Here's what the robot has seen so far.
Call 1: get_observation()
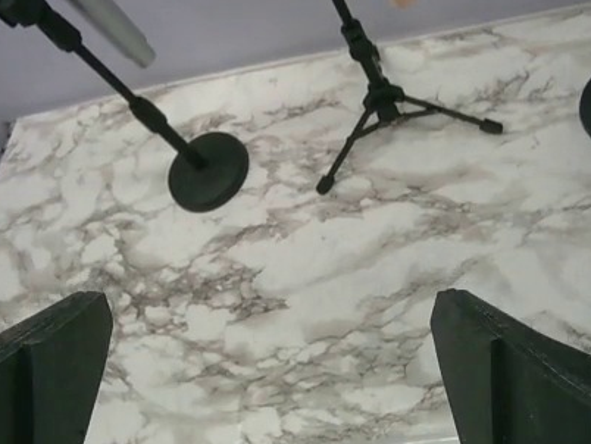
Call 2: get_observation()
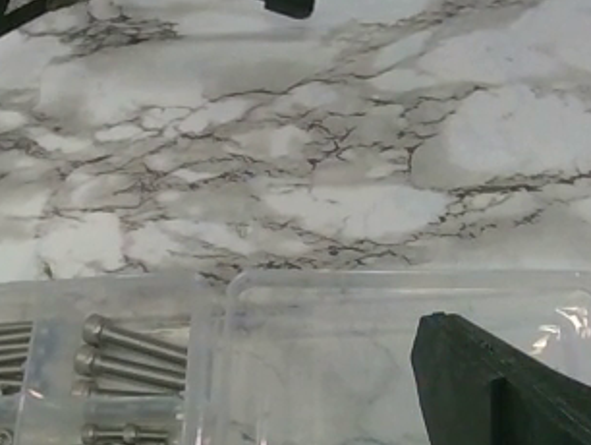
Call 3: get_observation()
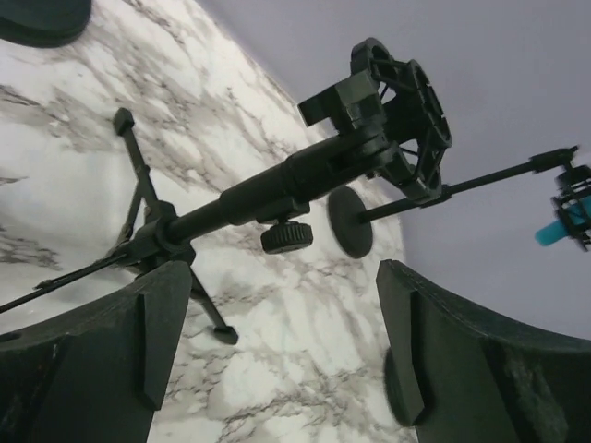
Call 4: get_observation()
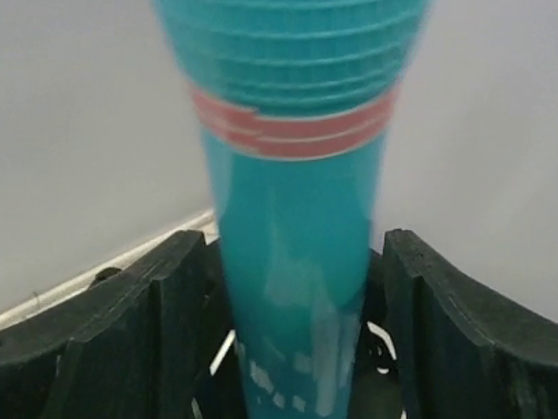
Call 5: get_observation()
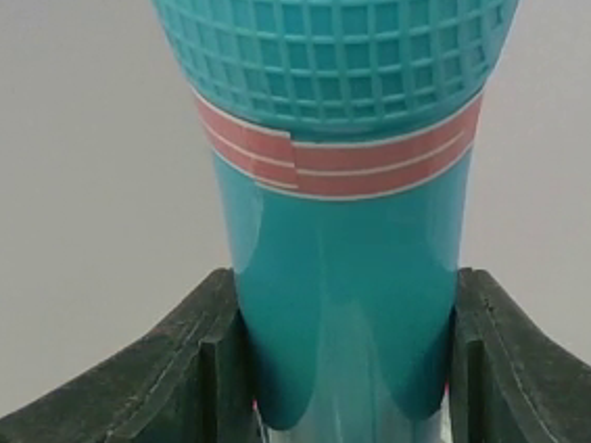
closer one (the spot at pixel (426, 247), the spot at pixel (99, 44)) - The spot at pixel (426, 247)
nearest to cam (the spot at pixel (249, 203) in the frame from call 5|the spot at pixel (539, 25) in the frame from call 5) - The spot at pixel (249, 203) in the frame from call 5
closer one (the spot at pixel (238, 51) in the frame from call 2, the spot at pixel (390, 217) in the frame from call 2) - The spot at pixel (390, 217) in the frame from call 2
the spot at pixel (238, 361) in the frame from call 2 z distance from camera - 29.7 cm
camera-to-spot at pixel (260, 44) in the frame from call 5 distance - 8.1 cm
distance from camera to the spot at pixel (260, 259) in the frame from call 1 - 63.9 cm
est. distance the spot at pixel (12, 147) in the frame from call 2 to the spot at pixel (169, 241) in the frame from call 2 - 10.8 cm
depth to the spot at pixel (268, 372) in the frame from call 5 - 12.5 cm
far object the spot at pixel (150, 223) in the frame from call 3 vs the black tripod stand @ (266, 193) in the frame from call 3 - The spot at pixel (150, 223) in the frame from call 3
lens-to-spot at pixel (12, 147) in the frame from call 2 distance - 37.4 cm
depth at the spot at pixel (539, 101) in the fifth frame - 39.0 cm
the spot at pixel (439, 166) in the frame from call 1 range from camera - 59.9 cm
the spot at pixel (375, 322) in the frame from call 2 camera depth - 29.4 cm
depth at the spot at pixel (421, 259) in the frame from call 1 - 56.3 cm
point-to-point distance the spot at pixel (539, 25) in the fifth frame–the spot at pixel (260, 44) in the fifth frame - 31.6 cm
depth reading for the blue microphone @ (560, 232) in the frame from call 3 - 38.5 cm
